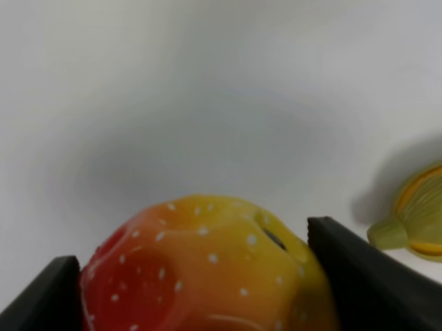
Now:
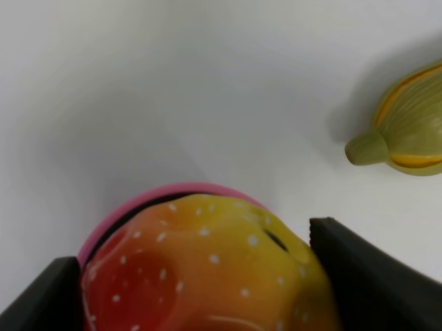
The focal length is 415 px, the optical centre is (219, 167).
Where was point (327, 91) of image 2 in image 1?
[350, 177]
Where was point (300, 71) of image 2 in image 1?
[325, 157]
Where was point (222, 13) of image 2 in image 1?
[257, 103]
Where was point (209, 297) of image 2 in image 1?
moved
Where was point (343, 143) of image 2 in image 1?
[365, 226]
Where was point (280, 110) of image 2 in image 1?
[306, 192]
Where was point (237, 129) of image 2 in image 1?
[266, 207]
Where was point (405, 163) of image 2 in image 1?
[423, 251]
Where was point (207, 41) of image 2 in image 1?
[243, 127]
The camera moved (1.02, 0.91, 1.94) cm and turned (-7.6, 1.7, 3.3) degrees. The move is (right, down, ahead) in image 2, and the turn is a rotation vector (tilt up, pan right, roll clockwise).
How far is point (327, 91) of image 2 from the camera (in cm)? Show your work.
In image 1: (350, 177)
Lens distortion: small
Without the rotation = (350, 177) rotated by (7.6, -1.7, -3.3) degrees = (336, 115)
Shift in y = 115 - 91 = 24 px
Pixels from centre = 115 - 167 = -52 px
Depth = (focal length * move down - pixels from centre * move ahead) / shift = (415 * 0.91 - (-52) * 1.94) / 24 = (377.65 - (-100.88)) / 24 = 478.53 / 24 = 19.9 cm
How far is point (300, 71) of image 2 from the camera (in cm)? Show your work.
In image 1: (325, 157)
Lens distortion: small
Without the rotation = (325, 157) rotated by (7.6, -1.7, -3.3) degrees = (311, 96)
Shift in y = 96 - 71 = 25 px
Pixels from centre = 96 - 167 = -71 px
Depth = (focal length * move down - pixels from centre * move ahead) / shift = (415 * 0.91 - (-71) * 1.94) / 25 = (377.65 - (-137.74)) / 25 = 515.39 / 25 = 20.6 cm
